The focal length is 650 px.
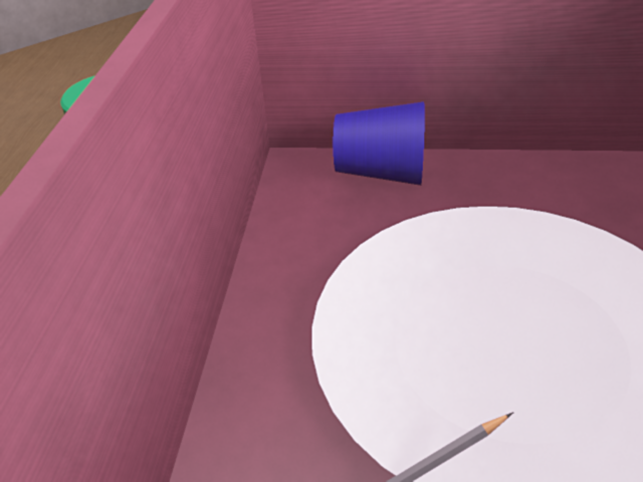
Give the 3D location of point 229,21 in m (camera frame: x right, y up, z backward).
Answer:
(-0.069, 0.165, -0.488)

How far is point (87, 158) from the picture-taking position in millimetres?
273

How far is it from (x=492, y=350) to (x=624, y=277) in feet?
0.39

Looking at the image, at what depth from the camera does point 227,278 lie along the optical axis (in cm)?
50.2

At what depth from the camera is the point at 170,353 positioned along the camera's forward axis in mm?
379

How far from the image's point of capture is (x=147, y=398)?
34.5 centimetres

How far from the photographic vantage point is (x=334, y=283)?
476mm

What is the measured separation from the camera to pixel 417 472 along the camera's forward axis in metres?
0.35

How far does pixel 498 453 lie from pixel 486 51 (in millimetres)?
344

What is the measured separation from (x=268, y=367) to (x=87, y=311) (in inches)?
7.36

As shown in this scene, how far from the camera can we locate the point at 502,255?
1.652 ft

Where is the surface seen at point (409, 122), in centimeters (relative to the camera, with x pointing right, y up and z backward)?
(7.3, 9.9, -54.4)

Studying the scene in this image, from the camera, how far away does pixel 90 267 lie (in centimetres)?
27.8

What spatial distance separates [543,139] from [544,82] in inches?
2.31

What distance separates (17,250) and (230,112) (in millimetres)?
294

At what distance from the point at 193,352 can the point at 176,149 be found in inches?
5.25

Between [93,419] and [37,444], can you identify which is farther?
[93,419]

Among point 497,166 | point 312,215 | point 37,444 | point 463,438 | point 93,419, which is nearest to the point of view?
point 37,444

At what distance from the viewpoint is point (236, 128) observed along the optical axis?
51.8cm

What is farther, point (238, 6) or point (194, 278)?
point (238, 6)

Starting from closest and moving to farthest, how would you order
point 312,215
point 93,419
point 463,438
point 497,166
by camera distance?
point 93,419 < point 463,438 < point 312,215 < point 497,166

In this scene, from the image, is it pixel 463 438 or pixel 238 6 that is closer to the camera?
pixel 463 438

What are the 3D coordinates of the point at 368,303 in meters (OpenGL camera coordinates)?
(0.034, -0.045, -0.468)
